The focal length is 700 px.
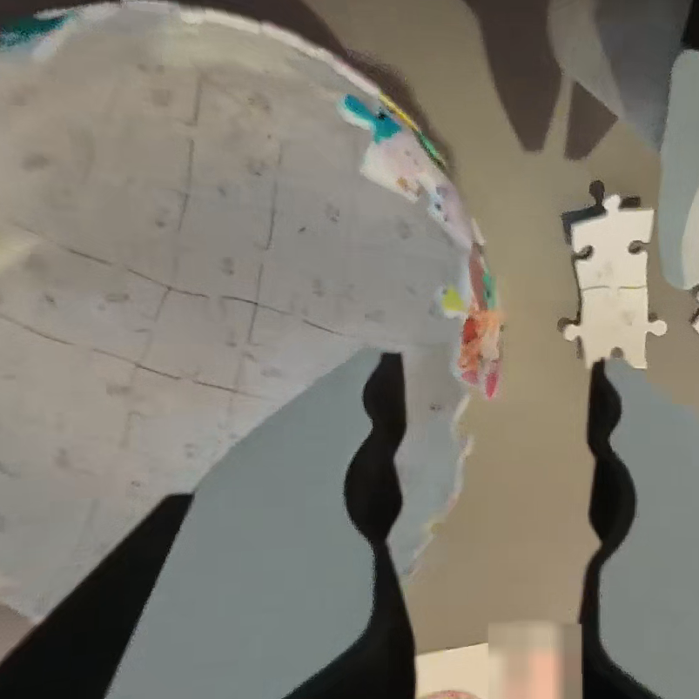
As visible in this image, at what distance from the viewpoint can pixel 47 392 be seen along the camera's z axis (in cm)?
19.8

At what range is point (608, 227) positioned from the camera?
22.4cm

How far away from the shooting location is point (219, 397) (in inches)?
8.97

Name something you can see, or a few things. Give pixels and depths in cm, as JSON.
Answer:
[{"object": "half-built puzzle ball", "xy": [131, 299], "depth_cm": 22.0}]

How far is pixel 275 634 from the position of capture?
0.073 metres

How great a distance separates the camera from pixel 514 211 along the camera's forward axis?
227 millimetres

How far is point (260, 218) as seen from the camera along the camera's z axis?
0.209 metres

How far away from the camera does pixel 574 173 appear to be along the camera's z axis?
8.81 inches
